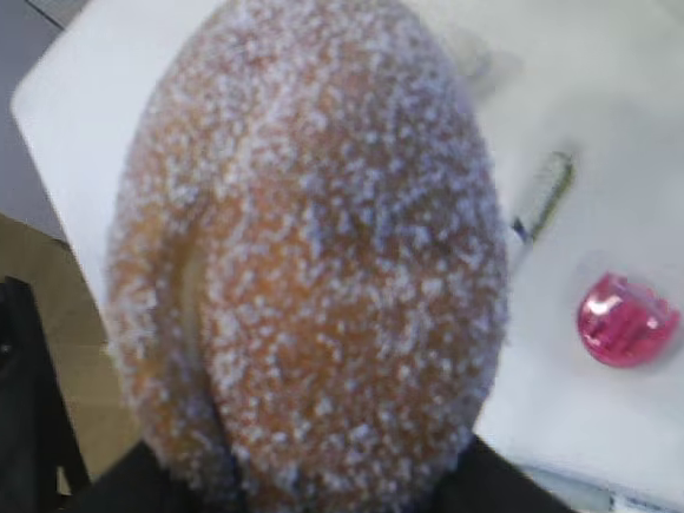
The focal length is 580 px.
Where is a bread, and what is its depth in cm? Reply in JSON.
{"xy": [308, 262], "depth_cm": 6.5}
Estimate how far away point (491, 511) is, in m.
0.07
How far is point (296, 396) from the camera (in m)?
0.07
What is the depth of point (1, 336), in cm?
48.3
